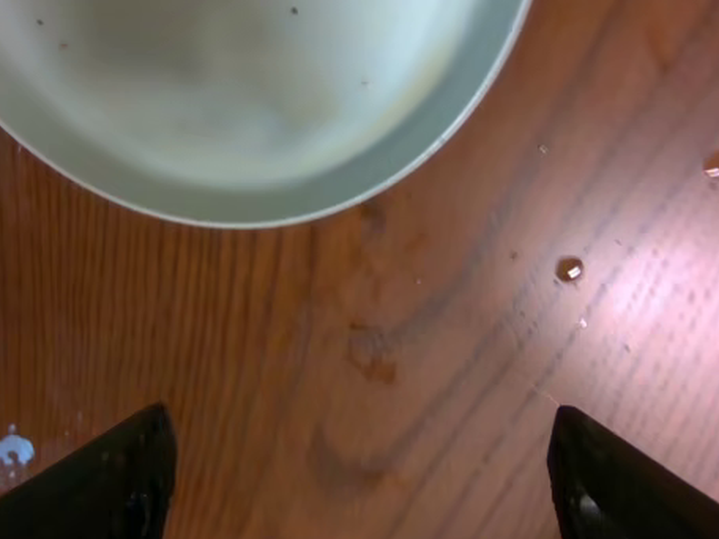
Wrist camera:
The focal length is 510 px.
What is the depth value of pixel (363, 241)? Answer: The estimated depth of pixel (363, 241) from the camera is 19.9 centimeters.
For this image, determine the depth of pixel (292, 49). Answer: In this image, the depth of pixel (292, 49) is roughly 17.6 centimeters.
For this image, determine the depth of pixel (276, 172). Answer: Measured from the camera, pixel (276, 172) is 19.0 centimeters away.
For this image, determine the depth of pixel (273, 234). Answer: In camera coordinates, pixel (273, 234) has a depth of 20.3 centimeters.
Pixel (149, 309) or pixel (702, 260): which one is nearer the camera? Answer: Comparing how far pixel (149, 309) and pixel (702, 260) are from the camera, the nearer is pixel (702, 260).
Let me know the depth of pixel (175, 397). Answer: In this image, the depth of pixel (175, 397) is roughly 23.9 centimeters.
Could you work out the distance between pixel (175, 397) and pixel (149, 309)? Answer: Between pixel (175, 397) and pixel (149, 309), the distance is 4.6 centimeters.
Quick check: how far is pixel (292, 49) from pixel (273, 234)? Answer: Pixel (292, 49) and pixel (273, 234) sit about 6.9 centimeters from each other.
